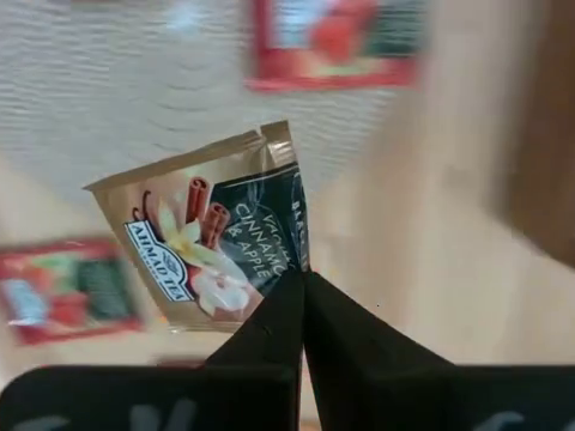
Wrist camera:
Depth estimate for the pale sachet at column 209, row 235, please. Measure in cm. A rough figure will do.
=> Roughly 12 centimetres.
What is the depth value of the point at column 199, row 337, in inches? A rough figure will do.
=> Somewhere near 9 inches.
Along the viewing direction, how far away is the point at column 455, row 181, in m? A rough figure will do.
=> That's 0.21 metres.
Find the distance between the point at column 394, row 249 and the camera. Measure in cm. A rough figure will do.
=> Around 23 centimetres.
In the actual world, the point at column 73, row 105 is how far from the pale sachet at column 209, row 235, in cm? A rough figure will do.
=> roughly 10 centimetres
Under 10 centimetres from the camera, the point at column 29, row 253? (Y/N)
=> N
